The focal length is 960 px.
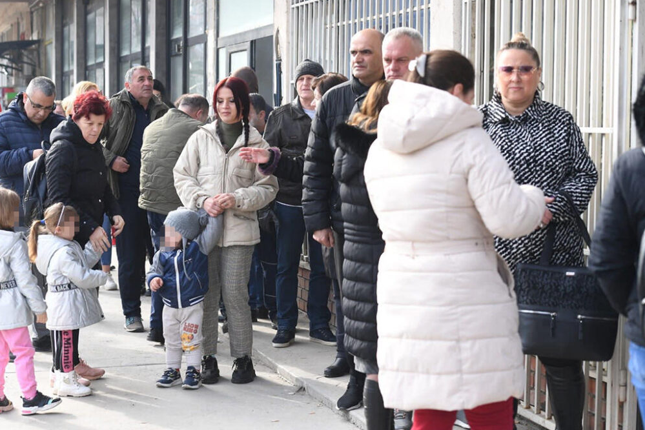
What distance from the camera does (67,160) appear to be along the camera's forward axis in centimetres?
597

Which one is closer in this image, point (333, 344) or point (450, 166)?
point (450, 166)

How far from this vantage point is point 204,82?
39.5 ft

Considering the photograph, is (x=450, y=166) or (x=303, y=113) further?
(x=303, y=113)

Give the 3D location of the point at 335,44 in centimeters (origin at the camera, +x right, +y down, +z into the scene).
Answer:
(11, -141, 794)

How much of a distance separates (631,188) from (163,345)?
4.89 meters

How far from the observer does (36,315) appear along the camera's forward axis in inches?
220

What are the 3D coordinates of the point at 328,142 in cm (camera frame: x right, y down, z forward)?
(3, -38, 507)

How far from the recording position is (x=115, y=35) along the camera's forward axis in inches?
631

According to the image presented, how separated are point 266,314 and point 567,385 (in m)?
3.98

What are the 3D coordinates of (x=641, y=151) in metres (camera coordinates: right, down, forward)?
(0.94, -0.19, 2.86)

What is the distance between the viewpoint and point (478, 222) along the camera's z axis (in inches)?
133

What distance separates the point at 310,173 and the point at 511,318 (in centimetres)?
193

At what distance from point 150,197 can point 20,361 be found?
78.3 inches

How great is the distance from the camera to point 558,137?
14.4 feet

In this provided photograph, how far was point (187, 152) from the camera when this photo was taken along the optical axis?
20.1 ft

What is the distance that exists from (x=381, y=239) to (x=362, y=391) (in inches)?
60.8

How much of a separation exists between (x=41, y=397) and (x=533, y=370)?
2.75 metres

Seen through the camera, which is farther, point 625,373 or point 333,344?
point 333,344

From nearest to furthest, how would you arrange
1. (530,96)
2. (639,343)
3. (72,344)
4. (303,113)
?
(639,343), (530,96), (72,344), (303,113)

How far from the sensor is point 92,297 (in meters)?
5.85

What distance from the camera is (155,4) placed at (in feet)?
44.4

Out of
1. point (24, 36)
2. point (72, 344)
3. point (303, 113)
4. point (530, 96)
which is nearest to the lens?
point (530, 96)
